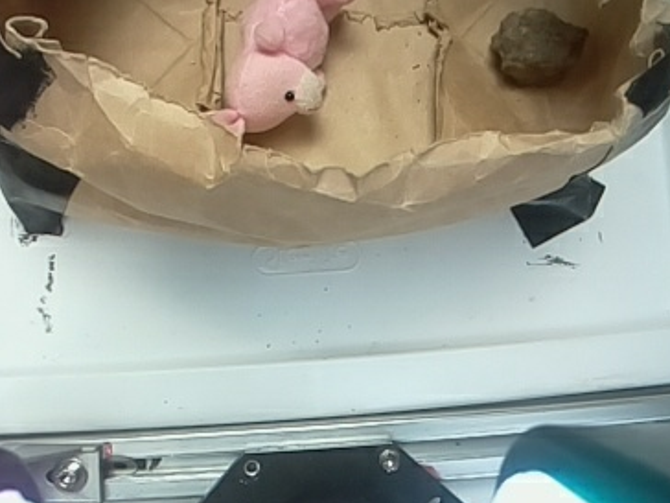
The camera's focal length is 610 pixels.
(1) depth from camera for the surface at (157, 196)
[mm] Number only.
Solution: 168
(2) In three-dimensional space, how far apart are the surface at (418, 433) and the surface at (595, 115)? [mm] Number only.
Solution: 156
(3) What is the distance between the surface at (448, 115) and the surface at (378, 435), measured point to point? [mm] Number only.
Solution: 147
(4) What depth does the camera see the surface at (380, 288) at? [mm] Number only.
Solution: 284
